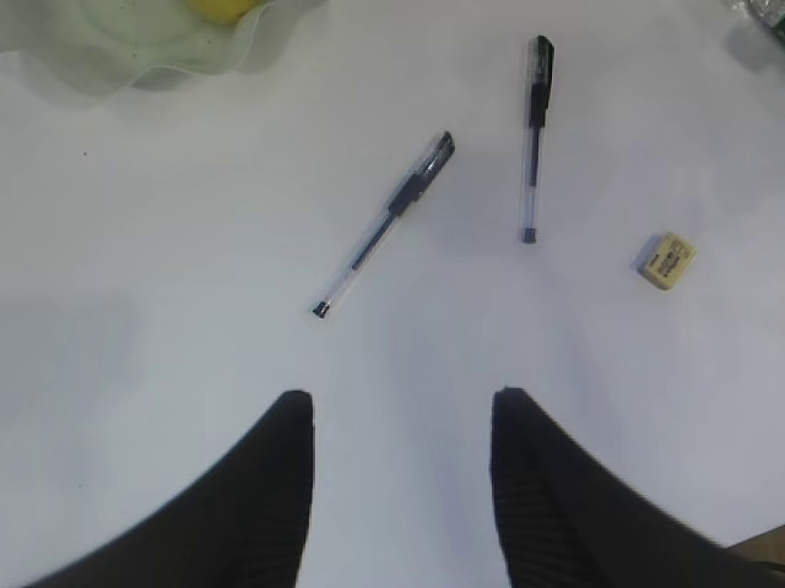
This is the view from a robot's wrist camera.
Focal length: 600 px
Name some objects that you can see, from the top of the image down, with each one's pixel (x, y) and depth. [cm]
1. pale green bowl: [95, 47]; 39.8 cm
2. small yellow block: [667, 261]; 39.7 cm

